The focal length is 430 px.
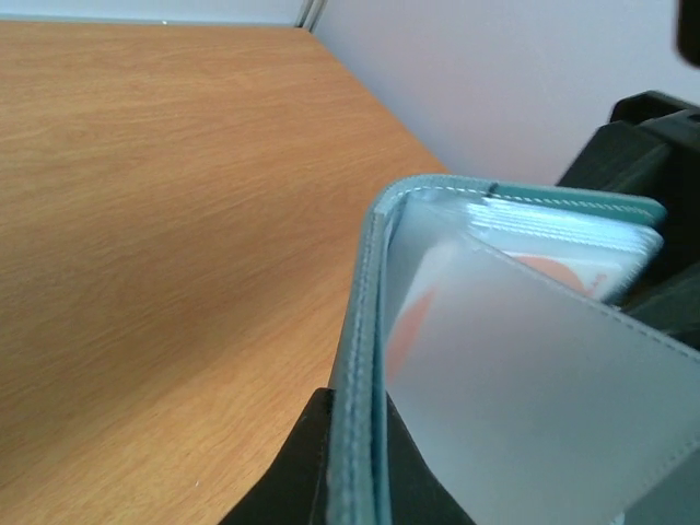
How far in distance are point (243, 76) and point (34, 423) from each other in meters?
0.50

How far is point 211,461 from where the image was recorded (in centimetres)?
30.5

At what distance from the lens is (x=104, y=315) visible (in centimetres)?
32.9

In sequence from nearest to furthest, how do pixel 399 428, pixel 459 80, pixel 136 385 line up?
pixel 399 428 < pixel 136 385 < pixel 459 80

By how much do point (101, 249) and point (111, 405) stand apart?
0.13 meters

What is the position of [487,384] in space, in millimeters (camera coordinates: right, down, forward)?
(36, 32, 108)

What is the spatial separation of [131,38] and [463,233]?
0.60m

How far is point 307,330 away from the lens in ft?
1.34

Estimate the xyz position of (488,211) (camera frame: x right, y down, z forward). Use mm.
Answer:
(34, -11, 102)

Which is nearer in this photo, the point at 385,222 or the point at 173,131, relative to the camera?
the point at 385,222

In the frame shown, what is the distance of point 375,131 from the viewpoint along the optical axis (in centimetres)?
69.3

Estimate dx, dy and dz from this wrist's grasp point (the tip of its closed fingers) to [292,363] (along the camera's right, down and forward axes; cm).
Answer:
(-4.9, 5.9, 28.6)

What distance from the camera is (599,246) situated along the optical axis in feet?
0.37

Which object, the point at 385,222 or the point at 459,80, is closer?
the point at 385,222

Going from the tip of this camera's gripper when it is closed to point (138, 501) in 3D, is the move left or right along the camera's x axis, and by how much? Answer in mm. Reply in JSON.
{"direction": "left", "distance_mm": 134}

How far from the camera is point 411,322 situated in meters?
0.11

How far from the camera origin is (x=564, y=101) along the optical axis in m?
0.62

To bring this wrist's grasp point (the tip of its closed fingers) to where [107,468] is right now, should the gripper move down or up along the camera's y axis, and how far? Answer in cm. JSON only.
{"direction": "down", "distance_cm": 10.2}

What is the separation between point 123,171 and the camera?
0.42 metres

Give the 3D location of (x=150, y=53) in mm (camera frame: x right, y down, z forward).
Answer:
(-251, -264, 542)

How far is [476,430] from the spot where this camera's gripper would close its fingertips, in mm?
39

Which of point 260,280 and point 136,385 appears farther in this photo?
point 260,280

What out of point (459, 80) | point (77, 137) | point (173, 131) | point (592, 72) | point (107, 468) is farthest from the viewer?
point (459, 80)

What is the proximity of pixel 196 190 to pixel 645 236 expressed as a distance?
412 mm

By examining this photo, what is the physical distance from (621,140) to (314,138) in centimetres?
50.9

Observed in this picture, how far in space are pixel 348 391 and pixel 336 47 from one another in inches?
33.72

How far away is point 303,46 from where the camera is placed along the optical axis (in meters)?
0.76
